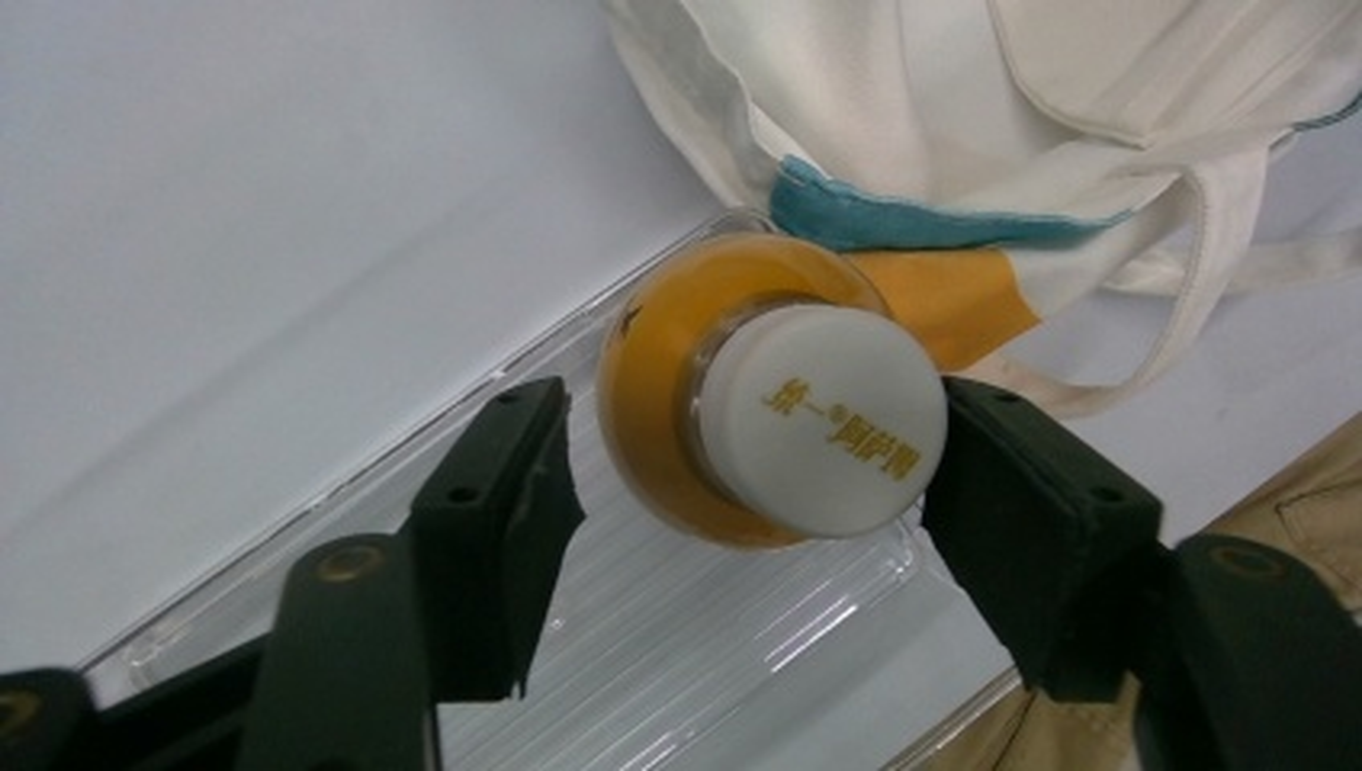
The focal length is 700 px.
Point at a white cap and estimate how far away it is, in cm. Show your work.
Location: (820, 390)
Edges: (698, 420), (946, 420)
Size in pixels = 946 − 698 = 248 px
Actual size ≈ 2.7 cm
Distance = focal length × actual size ÷ size in pixels = 700 × 2.7 ÷ 248 = 7.6 cm
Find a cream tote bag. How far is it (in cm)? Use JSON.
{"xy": [990, 142], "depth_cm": 26.2}
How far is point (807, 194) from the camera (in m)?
0.163
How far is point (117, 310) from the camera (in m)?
0.232
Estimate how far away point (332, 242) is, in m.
0.238
